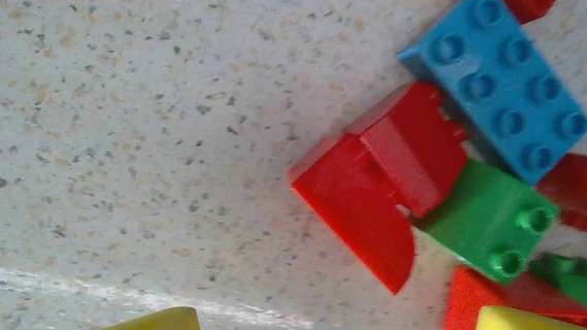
Input: Scanning the image column by column from left to right, which do you reach first, the red sloped brick at (x=378, y=185) or the green brick at (x=485, y=220)? Format: JSON
Output: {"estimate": "the red sloped brick"}
Input: On which side should I place a label so it stays clear of the green brick at (x=485, y=220), left or right? Format: JSON
Output: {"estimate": "left"}
